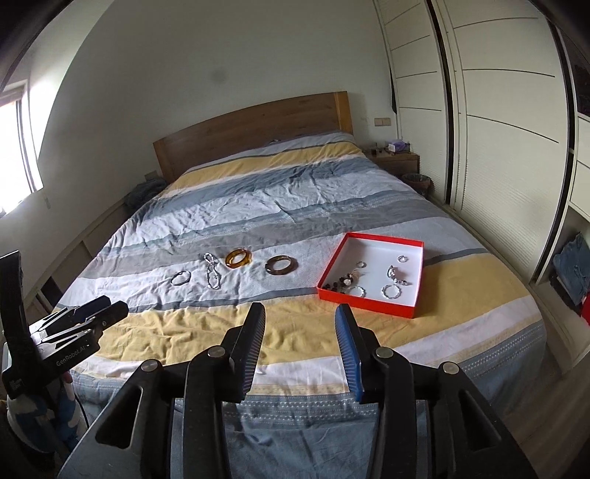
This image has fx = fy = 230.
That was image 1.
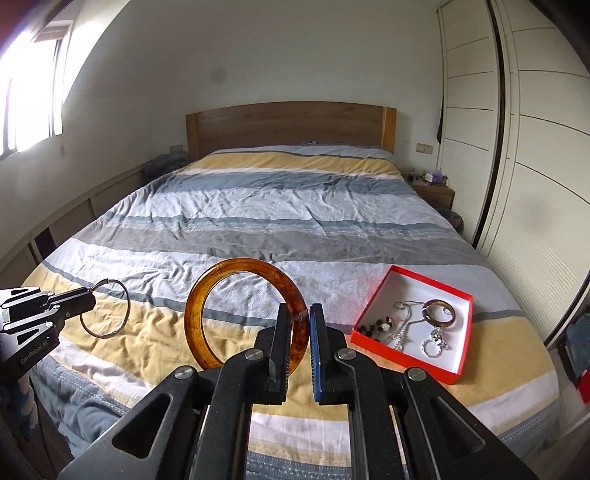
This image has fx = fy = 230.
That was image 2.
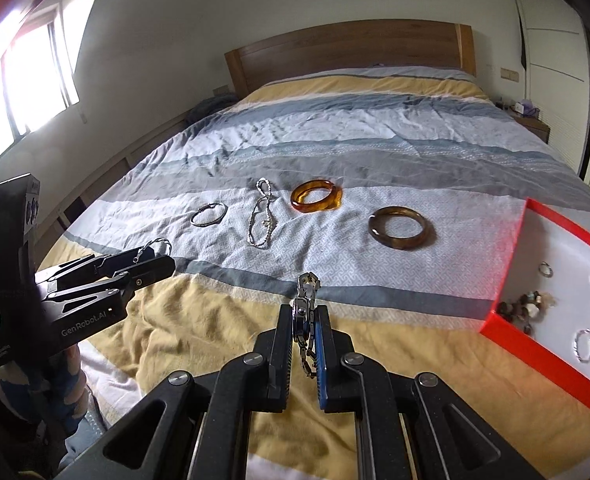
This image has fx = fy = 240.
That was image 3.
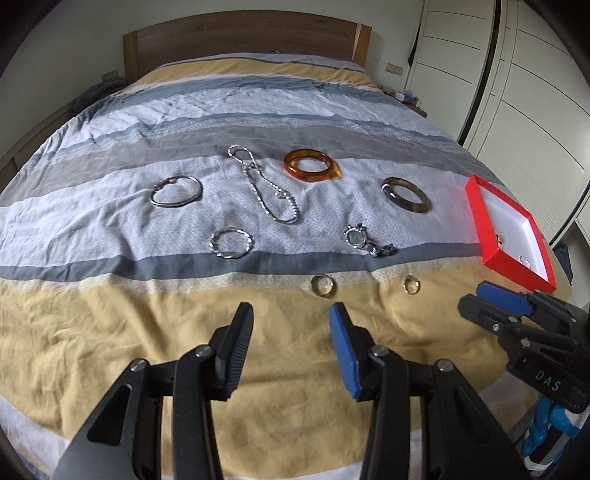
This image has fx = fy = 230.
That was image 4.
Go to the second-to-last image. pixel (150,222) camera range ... 0.46 m
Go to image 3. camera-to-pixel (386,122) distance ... 0.62 m
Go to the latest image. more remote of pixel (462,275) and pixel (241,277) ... pixel (462,275)
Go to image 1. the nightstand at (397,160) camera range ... 1.67 m
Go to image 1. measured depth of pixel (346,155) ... 1.44 m
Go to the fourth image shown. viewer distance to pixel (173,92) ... 0.67 m
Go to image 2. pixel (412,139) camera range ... 1.69 m
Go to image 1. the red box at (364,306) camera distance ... 0.43 m
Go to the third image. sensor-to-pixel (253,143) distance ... 0.69 m
